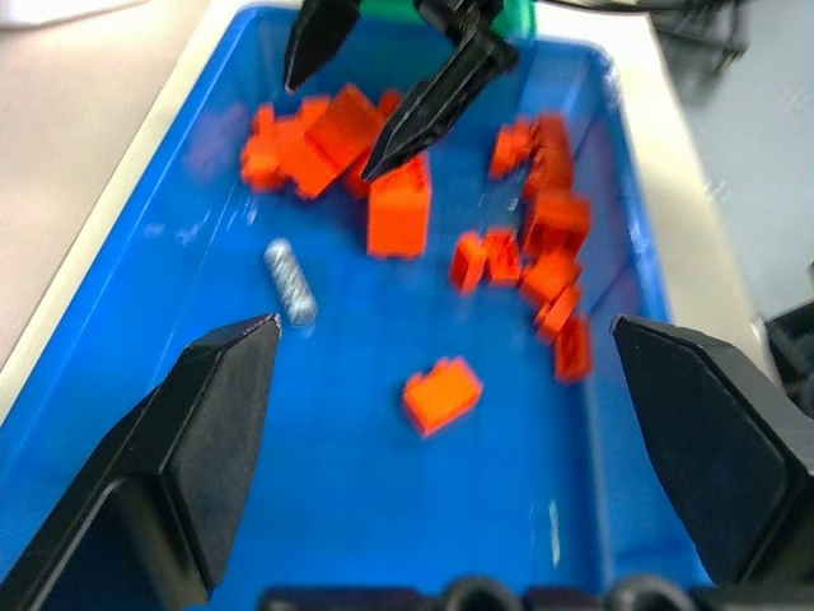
1. Could a parallel gripper set to 0.03 meters close around the battery @ (289, 281)? True or false?
true
2. Let me know the depth of the battery @ (289, 281). Give it in meters.
roughly 0.249 meters
